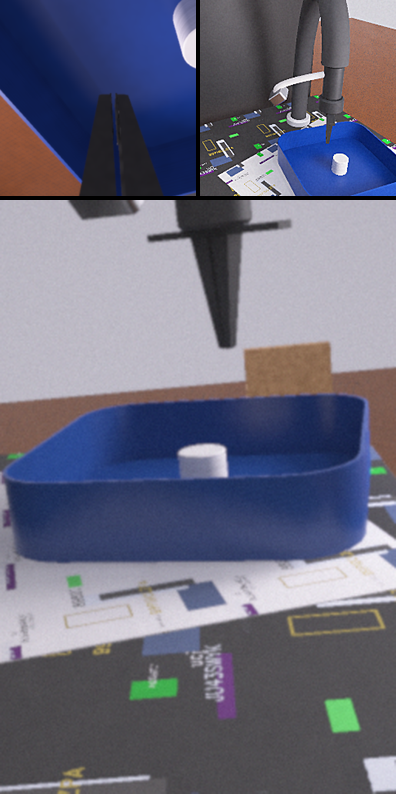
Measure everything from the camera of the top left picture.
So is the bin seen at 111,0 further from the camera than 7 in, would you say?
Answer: yes
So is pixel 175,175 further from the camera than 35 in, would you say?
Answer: no
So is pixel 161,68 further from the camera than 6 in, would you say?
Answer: yes
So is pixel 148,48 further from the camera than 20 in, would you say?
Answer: no
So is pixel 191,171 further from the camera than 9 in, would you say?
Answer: yes
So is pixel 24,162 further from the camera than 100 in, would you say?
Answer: no
